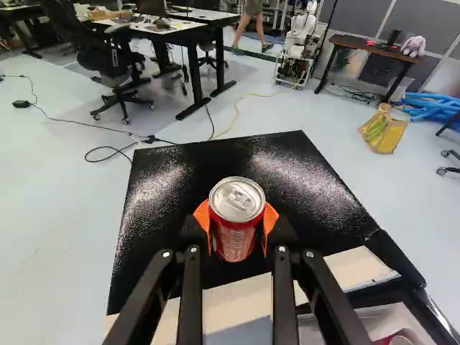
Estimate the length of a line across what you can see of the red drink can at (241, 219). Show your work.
Actual span ≈ 4.5 cm
Endpoints: (213, 219), (260, 219)
Span in the image = 260 − 213 = 47 px
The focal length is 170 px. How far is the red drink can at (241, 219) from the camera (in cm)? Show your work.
Distance = focal length × actual span ÷ span in the image = 170 × 4.5 ÷ 47 = 16.3 cm
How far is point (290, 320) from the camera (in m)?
0.084
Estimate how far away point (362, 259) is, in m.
0.287
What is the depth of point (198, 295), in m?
0.096
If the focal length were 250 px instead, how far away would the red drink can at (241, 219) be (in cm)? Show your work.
Distance = focal length × actual span ÷ span in the image = 250 × 4.5 ÷ 47 = 23.9 cm
